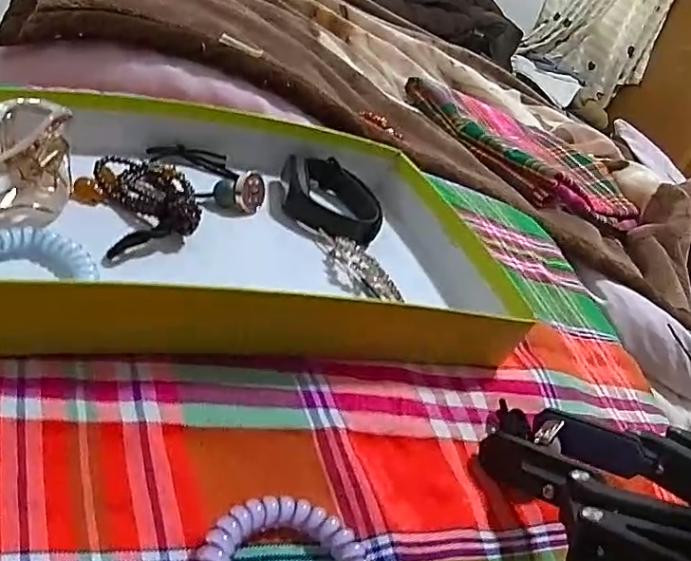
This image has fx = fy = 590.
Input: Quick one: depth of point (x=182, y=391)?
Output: Approx. 0.178 meters
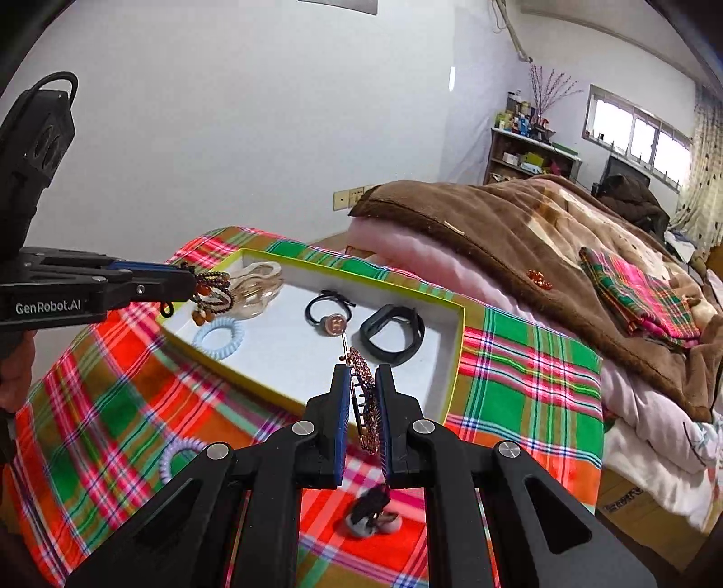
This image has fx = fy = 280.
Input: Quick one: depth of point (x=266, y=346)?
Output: Approx. 0.253 meters
